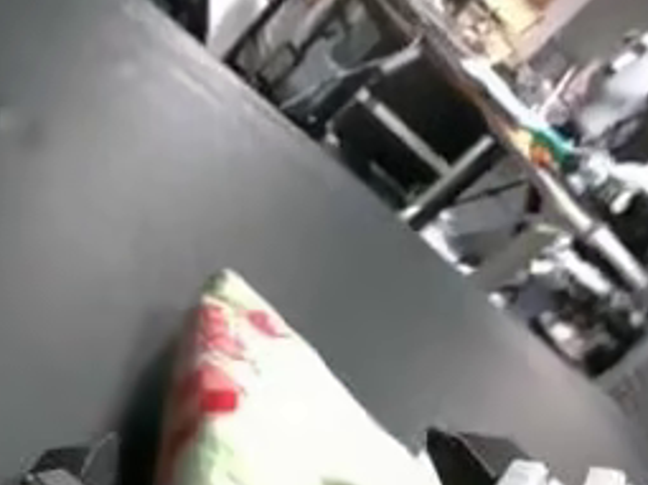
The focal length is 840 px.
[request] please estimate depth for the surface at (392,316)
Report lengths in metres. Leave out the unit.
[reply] 0.500
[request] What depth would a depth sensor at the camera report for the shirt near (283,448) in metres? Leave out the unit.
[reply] 0.238
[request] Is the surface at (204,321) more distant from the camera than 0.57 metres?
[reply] nope
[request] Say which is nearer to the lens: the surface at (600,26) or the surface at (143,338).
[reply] surface at (143,338)
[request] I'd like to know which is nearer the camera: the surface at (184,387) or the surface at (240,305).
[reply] surface at (184,387)
